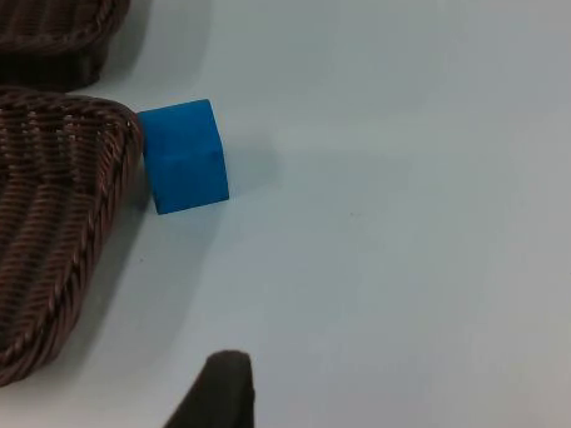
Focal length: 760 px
Figure out the length of the blue cube. Give it in centimetres.
roughly 6.7 centimeters
Teleop here, how wide is the blue cube so I can set the jaws? Give it in centimetres.
roughly 4.7 centimeters
Range to the blue cube? Give it in centimetres.
roughly 47.0 centimeters
